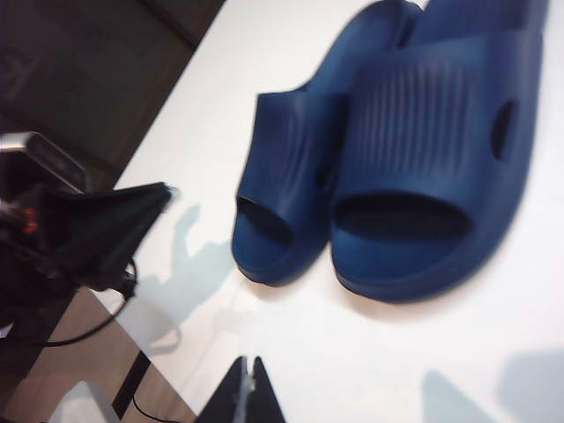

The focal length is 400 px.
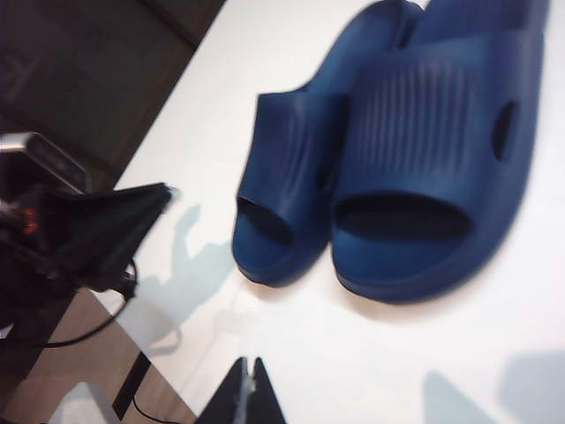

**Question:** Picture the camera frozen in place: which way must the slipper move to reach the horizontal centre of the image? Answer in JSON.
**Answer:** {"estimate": "left"}

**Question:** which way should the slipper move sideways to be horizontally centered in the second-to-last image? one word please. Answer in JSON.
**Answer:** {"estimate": "left"}

